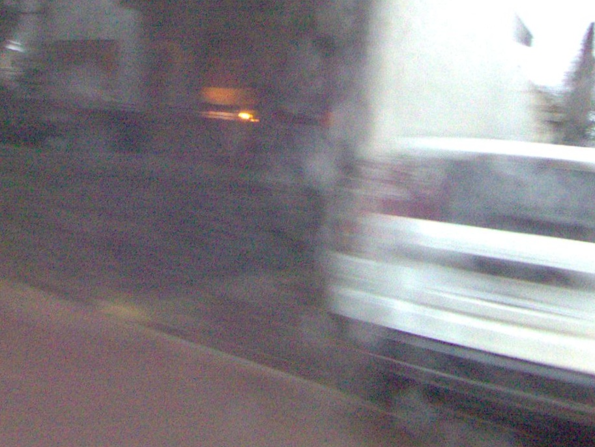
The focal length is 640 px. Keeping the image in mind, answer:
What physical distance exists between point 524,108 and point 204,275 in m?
15.6

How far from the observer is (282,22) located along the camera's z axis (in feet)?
16.6

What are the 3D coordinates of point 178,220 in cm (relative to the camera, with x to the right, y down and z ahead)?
(-107, -3, 572)

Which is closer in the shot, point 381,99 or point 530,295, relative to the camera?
point 530,295

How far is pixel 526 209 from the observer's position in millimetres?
3266

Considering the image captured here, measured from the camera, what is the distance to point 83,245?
521 cm

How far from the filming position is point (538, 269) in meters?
3.22

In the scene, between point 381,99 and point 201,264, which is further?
point 381,99

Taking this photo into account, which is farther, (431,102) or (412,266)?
(431,102)

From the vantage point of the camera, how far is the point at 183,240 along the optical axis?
5812 millimetres

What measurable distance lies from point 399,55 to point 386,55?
551 mm

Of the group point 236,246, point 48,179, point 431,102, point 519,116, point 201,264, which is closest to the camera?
point 48,179

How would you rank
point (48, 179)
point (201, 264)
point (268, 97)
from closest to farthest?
point (48, 179)
point (201, 264)
point (268, 97)

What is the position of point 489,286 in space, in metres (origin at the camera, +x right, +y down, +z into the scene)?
(0.95, 0.30, 3.30)

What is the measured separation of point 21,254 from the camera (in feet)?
18.5

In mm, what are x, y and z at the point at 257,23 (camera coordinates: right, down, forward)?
(-306, -1479, 4860)

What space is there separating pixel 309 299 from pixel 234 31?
300cm

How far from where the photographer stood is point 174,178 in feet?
18.3

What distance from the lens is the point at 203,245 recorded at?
19.9 ft

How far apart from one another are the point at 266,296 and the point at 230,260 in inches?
31.2

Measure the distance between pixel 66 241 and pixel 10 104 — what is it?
2.63 m

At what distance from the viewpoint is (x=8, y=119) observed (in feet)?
22.7

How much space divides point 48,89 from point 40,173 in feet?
5.31
